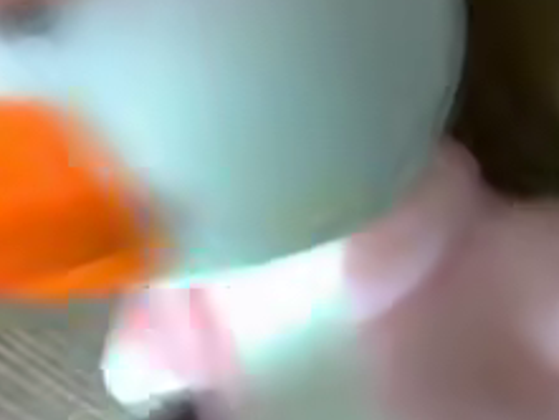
In camera coordinates, the point at (299, 165) has a depth of 6.8 centimeters.
Along the camera's viewing axis, the duck located at (246, 61) is 6.5 centimeters out.
Between the point at (251, 26) and the duck located at (246, 61), the distance is 0.3 centimeters.
Weighing the point at (6, 418) against the point at (509, 67) for camera distance, the nearer is the point at (509, 67).
The camera sees the point at (550, 302) at a depth of 8.6 centimeters.
